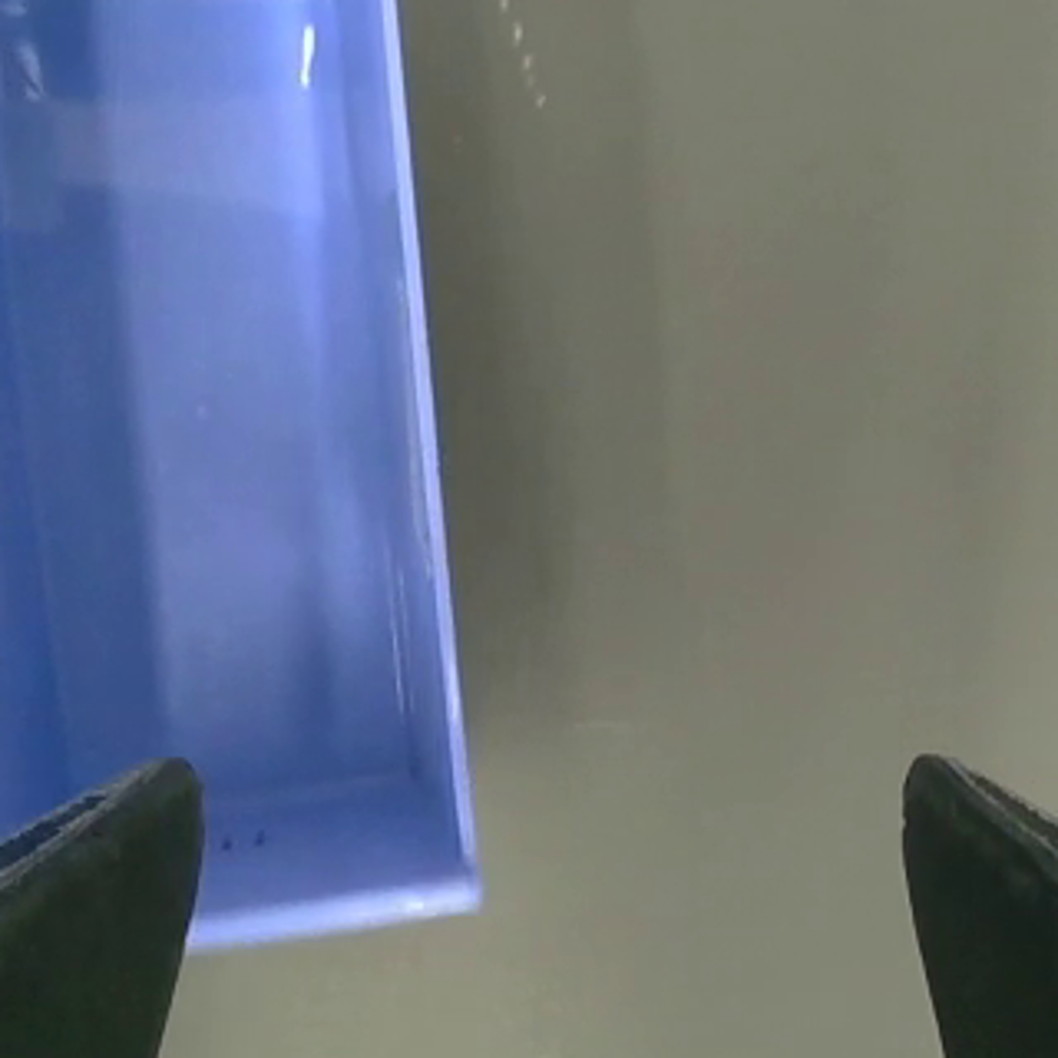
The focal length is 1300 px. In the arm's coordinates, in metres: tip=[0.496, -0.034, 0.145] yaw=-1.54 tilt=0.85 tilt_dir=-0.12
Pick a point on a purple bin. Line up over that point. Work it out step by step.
Purple bin: pixel (153, 401)
Where the gripper would land: (451, 685)
Gap right in the image ≈ -0.060 m
Gap up in the image ≈ 0.058 m
Image right, in the arm's axes = (cos(yaw), sin(yaw)) = (cos(-1.54), sin(-1.54)) = (0.031, -1.000)
Image up, in the arm's axes = (-sin(yaw), cos(yaw)) = (1.000, 0.031)
Move = gap right × image right + gap up × image up = -0.060 × (0.031, -1.000) + 0.058 × (1.000, 0.031) = (0.056, 0.062) m
New position = tip + move = (0.496, -0.034) + (0.056, 0.062) = (0.552, 0.028) m
Length of the move = √(0.056² + 0.062²) = 0.084 m
Lined up to begin with (within 0.02 m)? 0.084 ≥ 0.02, so no
